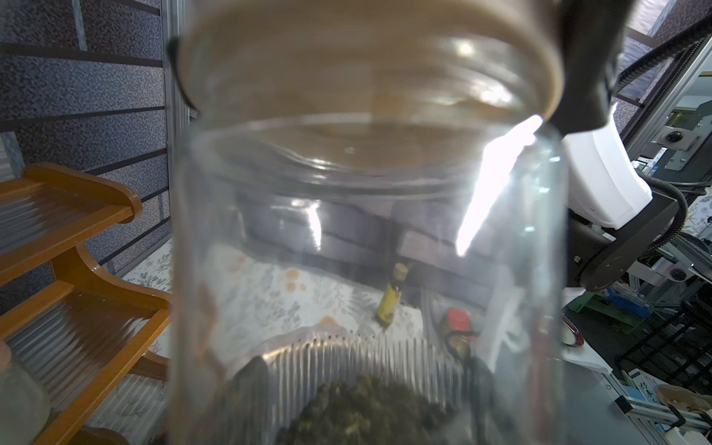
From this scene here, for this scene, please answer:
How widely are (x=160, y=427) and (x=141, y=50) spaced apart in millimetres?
607

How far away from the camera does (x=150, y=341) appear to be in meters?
0.296

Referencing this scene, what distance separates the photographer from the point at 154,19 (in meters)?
0.485

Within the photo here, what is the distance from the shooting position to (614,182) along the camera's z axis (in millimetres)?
233

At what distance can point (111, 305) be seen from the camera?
320 millimetres

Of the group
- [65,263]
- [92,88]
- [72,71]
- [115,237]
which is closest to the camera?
[65,263]

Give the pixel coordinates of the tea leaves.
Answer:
(365, 408)

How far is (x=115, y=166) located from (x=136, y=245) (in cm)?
18.5

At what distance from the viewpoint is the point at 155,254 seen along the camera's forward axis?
60.6cm

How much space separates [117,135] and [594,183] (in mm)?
735

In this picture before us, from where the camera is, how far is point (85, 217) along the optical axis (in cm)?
24.1

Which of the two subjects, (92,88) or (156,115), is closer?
(92,88)

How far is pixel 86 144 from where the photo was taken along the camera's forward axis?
1.400 ft

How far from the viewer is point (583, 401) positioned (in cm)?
62.2

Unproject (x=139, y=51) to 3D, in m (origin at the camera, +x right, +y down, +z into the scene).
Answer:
(-0.418, -0.301, 0.473)

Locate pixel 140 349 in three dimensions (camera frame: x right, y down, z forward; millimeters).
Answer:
(-250, 137, 284)

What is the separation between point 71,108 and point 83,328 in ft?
1.073

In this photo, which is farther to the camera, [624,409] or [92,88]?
[624,409]
